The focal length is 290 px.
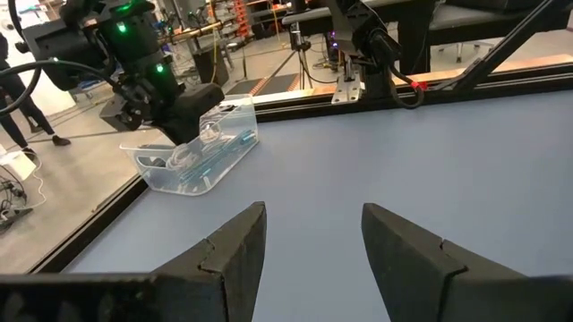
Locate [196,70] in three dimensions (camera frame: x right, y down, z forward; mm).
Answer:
(-1119, -1132, 3494)

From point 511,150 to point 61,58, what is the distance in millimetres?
539

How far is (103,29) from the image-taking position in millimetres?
321

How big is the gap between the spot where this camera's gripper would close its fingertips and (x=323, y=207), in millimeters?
234

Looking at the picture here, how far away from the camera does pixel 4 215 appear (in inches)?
80.97

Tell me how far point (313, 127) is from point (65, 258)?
40.7 cm

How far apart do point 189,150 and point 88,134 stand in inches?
142.46

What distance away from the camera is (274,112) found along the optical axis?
1.923 ft

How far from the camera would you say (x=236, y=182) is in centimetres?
42.9

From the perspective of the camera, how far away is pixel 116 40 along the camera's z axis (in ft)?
1.07

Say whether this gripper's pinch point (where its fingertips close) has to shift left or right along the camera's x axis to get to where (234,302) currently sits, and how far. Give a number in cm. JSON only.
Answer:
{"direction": "left", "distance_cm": 2.2}

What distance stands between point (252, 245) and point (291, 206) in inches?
10.96

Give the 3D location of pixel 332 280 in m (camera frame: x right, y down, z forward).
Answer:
(0.039, 0.103, 0.256)

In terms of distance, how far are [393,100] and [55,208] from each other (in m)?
2.39

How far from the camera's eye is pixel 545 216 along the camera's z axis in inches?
10.35

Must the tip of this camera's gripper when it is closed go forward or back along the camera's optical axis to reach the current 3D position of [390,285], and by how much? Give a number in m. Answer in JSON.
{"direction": "back", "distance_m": 0.027}

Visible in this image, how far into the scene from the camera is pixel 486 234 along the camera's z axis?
0.26 meters

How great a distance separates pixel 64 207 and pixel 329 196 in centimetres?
231.7

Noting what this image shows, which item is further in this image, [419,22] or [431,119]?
[419,22]

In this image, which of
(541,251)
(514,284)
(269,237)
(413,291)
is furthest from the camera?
(269,237)

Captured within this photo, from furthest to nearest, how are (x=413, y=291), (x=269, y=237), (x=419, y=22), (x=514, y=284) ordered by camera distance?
(x=419, y=22) → (x=269, y=237) → (x=413, y=291) → (x=514, y=284)

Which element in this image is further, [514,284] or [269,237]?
[269,237]

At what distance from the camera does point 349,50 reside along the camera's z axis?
47.5cm

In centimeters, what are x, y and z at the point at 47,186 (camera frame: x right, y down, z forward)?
(-196.7, 18.6, 233.8)

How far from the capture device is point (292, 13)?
2.995ft

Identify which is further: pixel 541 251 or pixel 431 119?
pixel 431 119

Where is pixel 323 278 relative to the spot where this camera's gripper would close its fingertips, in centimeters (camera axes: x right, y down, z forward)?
(2.1, 8.4, 15.1)
